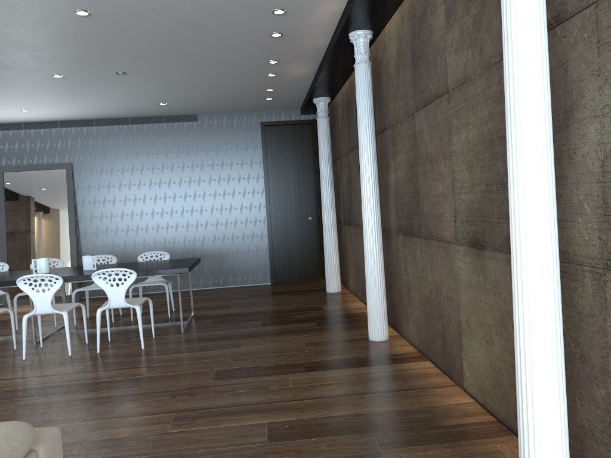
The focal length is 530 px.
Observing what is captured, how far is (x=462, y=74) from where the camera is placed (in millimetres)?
3239

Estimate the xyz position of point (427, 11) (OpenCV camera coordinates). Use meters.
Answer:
(0.87, -1.55, 3.77)

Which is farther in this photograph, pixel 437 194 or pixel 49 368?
pixel 49 368

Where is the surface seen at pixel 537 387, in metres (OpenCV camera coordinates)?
(0.90, 0.61, 2.05)

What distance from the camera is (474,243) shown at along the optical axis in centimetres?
323

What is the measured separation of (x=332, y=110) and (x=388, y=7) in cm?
411

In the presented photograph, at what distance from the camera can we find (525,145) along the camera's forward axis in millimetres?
2014

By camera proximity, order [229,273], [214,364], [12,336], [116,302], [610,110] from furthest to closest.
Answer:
1. [229,273]
2. [12,336]
3. [116,302]
4. [214,364]
5. [610,110]

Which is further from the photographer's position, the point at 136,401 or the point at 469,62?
the point at 136,401

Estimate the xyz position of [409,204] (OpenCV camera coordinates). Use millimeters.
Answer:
(892, -212, 4533)

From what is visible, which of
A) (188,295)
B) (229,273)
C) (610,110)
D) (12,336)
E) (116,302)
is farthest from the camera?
(229,273)

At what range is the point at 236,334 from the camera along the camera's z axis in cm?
562

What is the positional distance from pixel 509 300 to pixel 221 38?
12.3ft

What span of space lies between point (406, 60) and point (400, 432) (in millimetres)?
2880

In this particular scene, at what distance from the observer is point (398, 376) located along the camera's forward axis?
3958mm

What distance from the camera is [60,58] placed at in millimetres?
5464

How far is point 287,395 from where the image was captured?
372cm

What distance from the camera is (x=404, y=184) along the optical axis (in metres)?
4.64

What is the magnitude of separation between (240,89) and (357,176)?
2106 millimetres

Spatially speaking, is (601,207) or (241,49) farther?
(241,49)

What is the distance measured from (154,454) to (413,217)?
2.67 m

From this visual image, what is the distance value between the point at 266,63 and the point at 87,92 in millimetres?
2577

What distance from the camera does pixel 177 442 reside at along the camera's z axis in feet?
10.1
